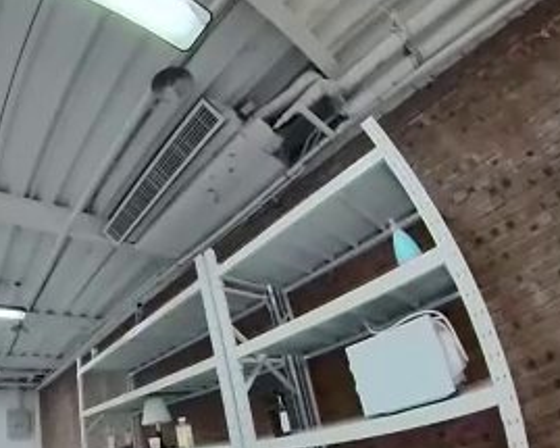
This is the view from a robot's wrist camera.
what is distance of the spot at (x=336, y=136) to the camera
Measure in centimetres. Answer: 193.1 cm
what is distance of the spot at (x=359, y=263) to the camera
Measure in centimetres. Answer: 175.8 cm
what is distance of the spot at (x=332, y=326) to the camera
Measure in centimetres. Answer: 130.0 cm
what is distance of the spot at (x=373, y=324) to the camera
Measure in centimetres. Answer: 151.5 cm
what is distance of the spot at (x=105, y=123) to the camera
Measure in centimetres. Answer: 170.3 cm
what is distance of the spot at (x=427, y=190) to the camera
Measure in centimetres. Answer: 169.8 cm
